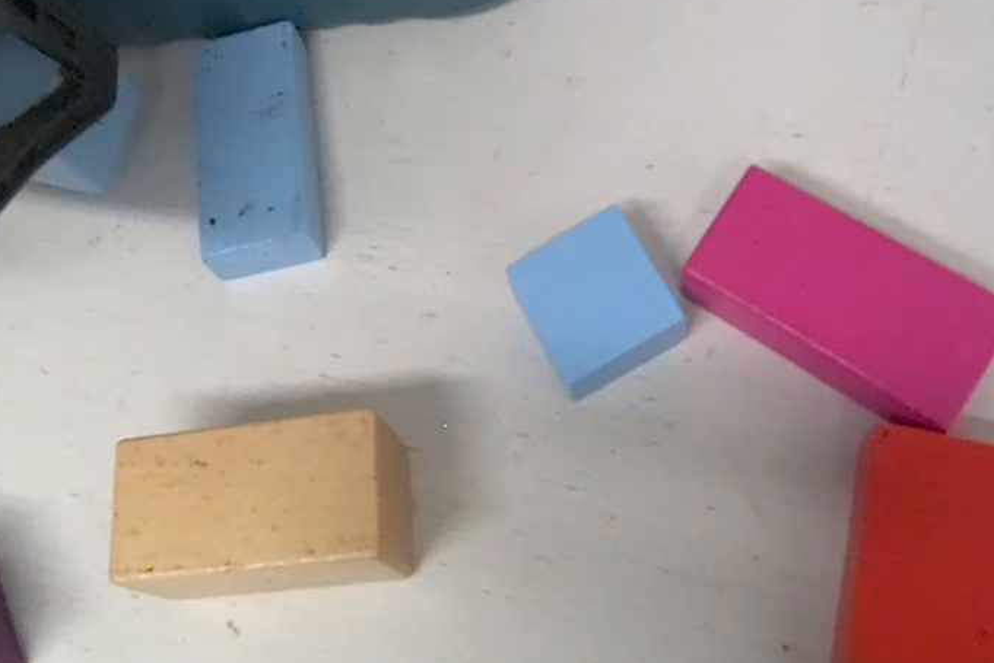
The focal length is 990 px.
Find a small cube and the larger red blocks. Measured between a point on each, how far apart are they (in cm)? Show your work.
Small cube: at (596, 297), depth ~ 21.9 cm
Larger red blocks: at (933, 611), depth ~ 18.4 cm
Gap in the image plane ~ 7.9 cm
Depth gap = 21.9 - 18.4 = 3.5 cm
Distance = sqrt(gap in the image plane**2 + depth gap**2) = sqrt(7.9**2 + 3.5**2) = 8.6 cm
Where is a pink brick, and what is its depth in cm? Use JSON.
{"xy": [848, 297], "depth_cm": 20.5}
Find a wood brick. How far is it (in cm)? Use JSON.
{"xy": [257, 506], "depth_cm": 20.6}
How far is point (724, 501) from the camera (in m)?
0.213
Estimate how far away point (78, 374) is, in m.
0.261
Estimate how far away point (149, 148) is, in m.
0.279
